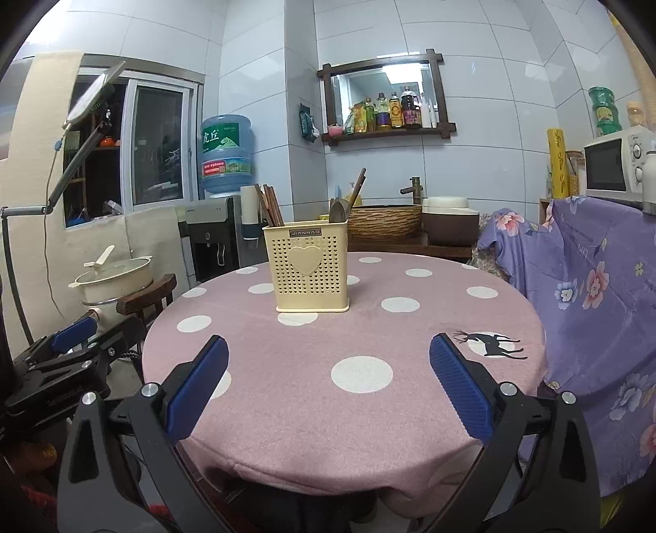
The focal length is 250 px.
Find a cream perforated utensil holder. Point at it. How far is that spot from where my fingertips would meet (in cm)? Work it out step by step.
Where the fingertips would meet: at (331, 334), depth ≈ 12.9 cm
Cream perforated utensil holder: at (306, 252), depth ≈ 41.5 cm
Forward = object depth - fingertip depth = 41.5 - 12.9 = 28.6 cm
Right of the fingertips ≈ -3.8 cm
Down from the fingertips ≈ -5.6 cm
Distance = sqrt(forward^2 + right^2 + down^2) = sqrt(28.6^2 + (-3.8)^2 + (-5.6)^2) = 29.4 cm
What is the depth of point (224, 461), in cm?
15.7
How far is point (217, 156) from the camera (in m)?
1.004
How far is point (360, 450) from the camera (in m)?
0.167
